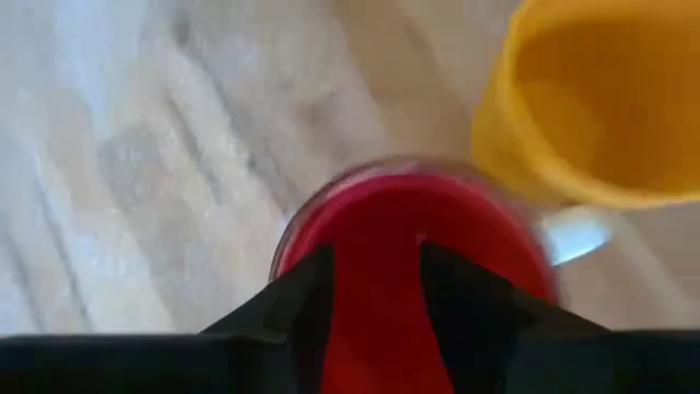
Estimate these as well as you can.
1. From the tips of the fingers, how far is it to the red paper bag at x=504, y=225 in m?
No red paper bag in this image.
